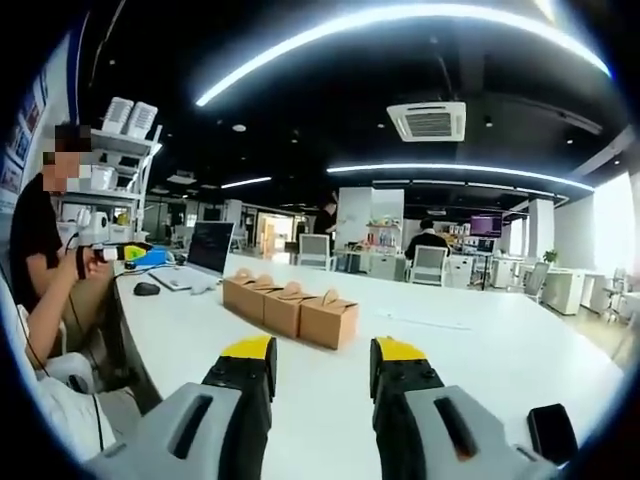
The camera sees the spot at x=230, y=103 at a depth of 2.43 metres.
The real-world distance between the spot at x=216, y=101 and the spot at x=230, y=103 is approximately 0.23 metres.
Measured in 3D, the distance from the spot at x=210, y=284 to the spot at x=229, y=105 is 3.01 metres.
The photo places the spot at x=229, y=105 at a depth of 2.48 metres.
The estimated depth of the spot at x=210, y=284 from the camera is 0.70 metres.
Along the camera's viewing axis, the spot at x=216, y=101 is 2.32 metres out.
